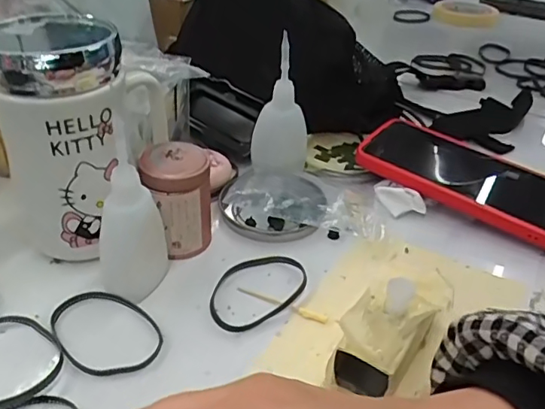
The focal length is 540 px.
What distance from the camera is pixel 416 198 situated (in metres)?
0.409

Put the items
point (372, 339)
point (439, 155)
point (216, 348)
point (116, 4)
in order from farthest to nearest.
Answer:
point (439, 155) > point (116, 4) > point (216, 348) > point (372, 339)

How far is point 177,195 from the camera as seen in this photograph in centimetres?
33.0

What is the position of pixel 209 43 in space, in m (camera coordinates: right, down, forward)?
(-0.060, -0.154, 0.517)

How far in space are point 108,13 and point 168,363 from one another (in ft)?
1.095

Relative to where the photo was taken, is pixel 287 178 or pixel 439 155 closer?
pixel 287 178

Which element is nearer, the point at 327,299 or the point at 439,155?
the point at 327,299

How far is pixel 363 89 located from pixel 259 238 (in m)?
0.187

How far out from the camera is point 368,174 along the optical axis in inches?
17.27

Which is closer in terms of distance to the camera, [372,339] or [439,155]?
[372,339]

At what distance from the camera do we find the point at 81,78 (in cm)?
30.3

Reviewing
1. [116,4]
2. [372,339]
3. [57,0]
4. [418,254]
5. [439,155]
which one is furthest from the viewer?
[439,155]

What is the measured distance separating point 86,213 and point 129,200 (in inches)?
1.68

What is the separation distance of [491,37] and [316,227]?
586mm

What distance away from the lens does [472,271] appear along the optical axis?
0.365 m

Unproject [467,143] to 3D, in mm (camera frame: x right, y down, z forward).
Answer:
(187, -59, 518)

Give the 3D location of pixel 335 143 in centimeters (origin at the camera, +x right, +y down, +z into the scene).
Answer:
(5.8, -5.6, 50.1)

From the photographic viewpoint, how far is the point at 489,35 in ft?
2.665

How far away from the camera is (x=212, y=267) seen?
358 millimetres

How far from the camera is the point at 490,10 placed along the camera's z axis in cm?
93.5

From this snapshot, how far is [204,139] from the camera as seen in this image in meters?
0.481

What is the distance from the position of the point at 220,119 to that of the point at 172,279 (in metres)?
0.211

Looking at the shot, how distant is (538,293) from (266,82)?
24.8 cm
